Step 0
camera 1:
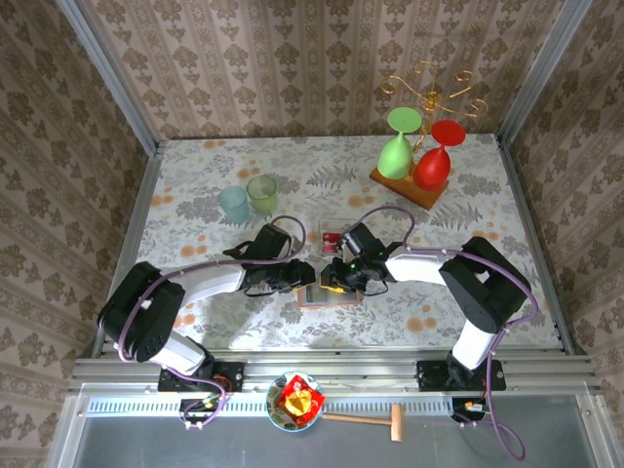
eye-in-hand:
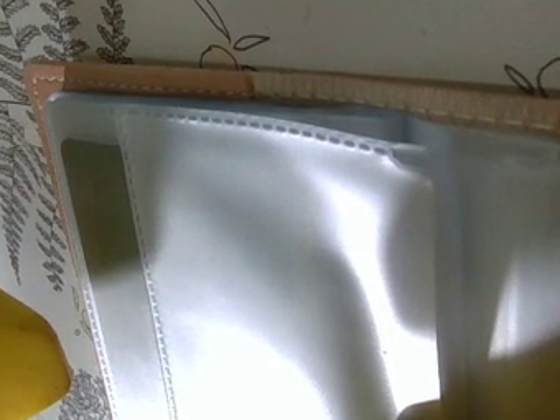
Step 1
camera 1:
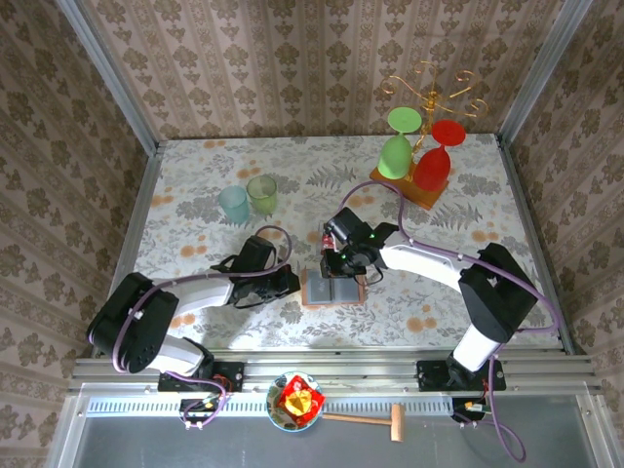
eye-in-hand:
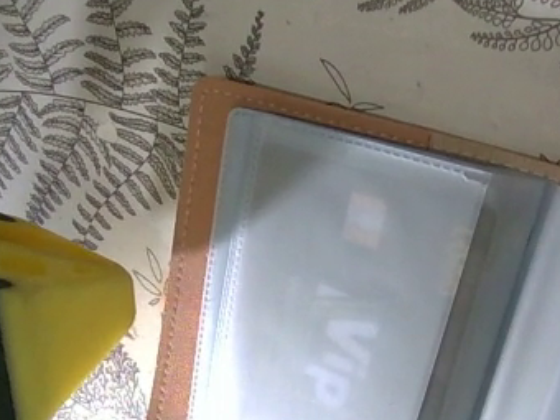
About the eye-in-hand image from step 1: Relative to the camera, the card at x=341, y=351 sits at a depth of 146mm.
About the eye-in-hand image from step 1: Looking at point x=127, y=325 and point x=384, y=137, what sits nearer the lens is point x=384, y=137.
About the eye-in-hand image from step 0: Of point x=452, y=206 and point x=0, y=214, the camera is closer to point x=452, y=206.
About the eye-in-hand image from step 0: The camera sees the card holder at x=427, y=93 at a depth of 74mm.
